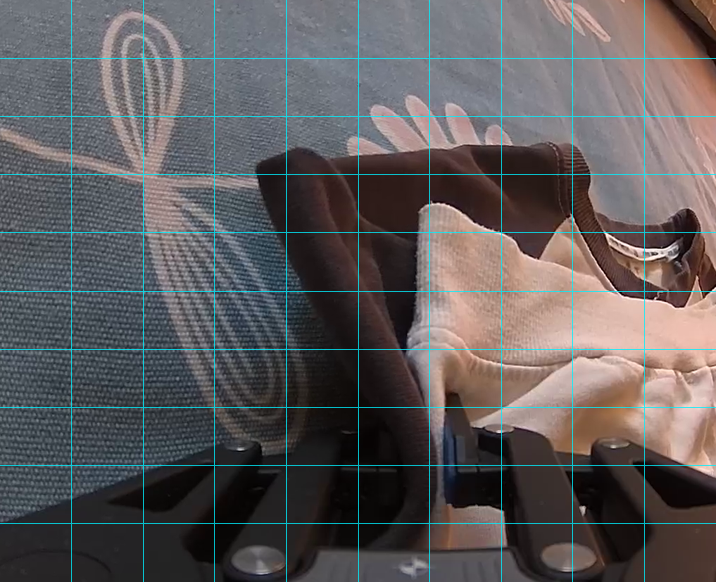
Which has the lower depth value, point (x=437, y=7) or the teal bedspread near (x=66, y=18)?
The teal bedspread near (x=66, y=18)

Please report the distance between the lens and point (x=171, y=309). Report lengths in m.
0.13 meters

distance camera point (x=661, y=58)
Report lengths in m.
0.54 meters

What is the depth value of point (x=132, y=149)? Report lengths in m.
0.13 meters

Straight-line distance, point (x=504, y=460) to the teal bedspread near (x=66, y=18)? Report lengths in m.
0.17 meters

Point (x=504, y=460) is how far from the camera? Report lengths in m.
0.10 meters

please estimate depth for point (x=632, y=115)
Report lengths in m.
0.38 meters

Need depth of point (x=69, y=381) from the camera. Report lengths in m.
0.11 meters

